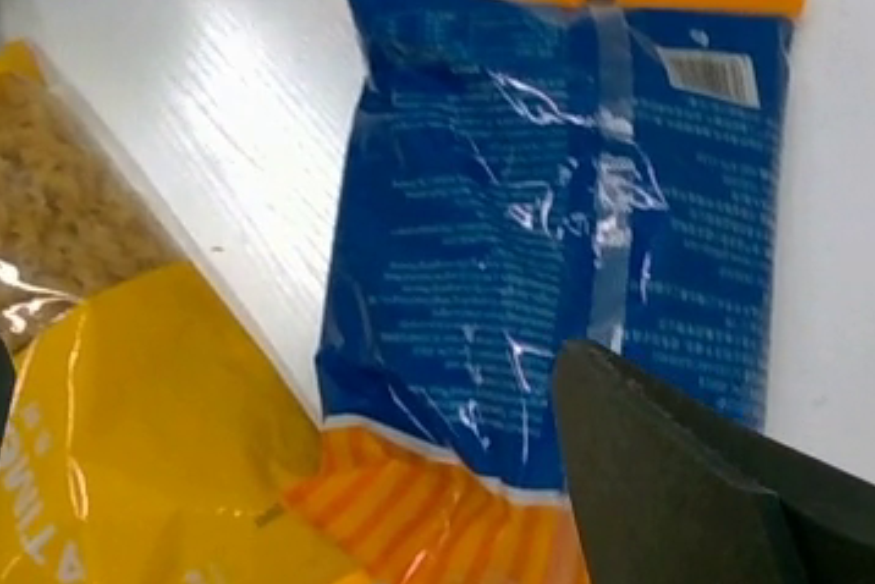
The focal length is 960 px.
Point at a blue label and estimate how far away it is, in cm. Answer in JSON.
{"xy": [563, 174], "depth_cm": 33.6}
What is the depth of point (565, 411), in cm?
14.2
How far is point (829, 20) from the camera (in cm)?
39.2
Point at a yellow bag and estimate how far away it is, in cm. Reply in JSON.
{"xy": [138, 553], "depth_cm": 32.6}
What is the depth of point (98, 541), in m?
0.33
